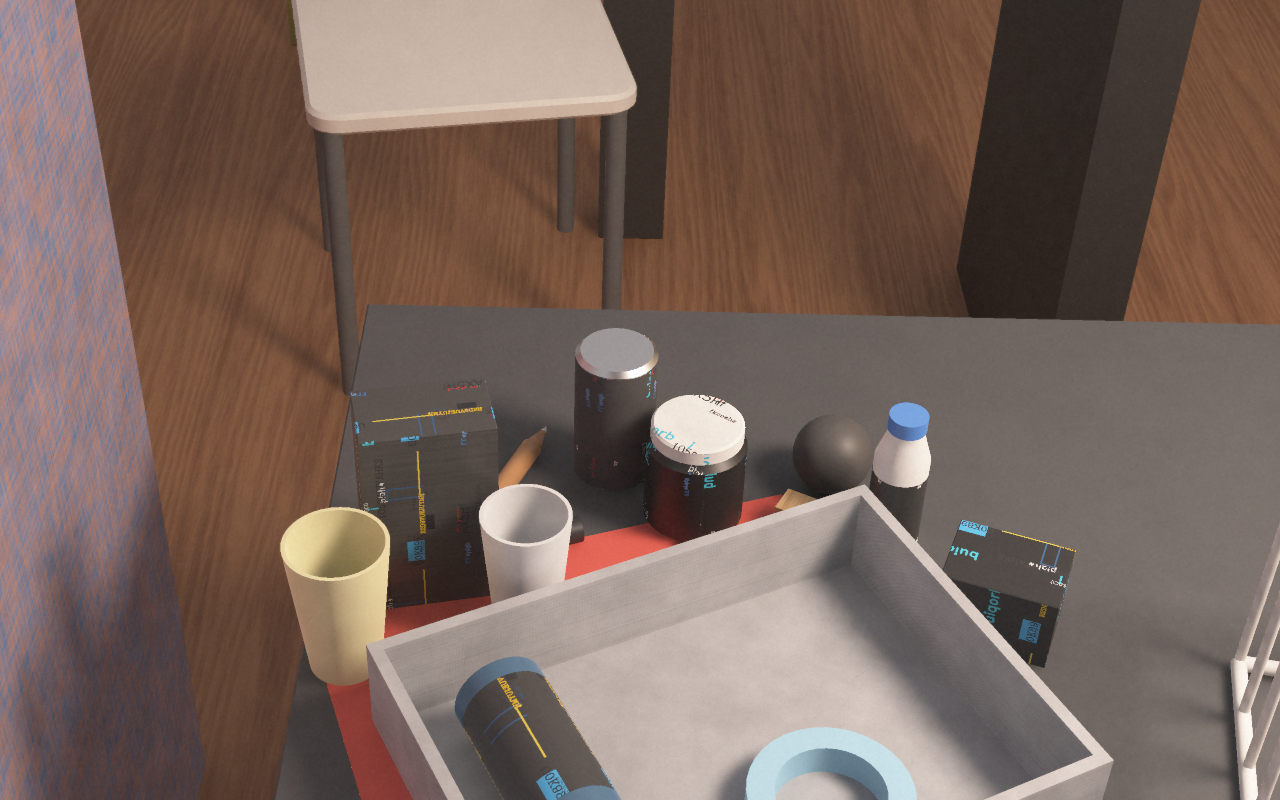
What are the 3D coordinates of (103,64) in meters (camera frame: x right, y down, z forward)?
(-1.000, -0.625, 3.384)

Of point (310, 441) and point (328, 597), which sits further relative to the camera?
point (310, 441)

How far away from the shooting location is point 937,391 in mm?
1600

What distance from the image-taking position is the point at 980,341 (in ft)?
5.452

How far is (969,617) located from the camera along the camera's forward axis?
1273 millimetres

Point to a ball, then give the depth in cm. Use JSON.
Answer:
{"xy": [832, 454], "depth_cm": 144.4}

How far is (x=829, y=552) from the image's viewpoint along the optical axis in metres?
1.394

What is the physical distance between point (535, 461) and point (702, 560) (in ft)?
0.756

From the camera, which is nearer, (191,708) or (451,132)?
(191,708)

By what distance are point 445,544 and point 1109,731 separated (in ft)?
1.629

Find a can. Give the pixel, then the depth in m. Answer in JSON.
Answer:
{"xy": [613, 407], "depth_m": 1.422}

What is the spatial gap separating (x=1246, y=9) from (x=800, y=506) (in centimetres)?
277.2

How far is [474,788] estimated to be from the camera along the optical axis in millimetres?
1229

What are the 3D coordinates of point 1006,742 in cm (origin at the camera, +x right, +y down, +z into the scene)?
(25.7, 24.0, 127.2)

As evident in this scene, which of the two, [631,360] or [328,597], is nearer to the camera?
[328,597]

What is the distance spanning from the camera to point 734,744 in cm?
126.8

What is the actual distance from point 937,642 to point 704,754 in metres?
0.196

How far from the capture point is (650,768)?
1.248 metres

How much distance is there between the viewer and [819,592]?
4.562 feet
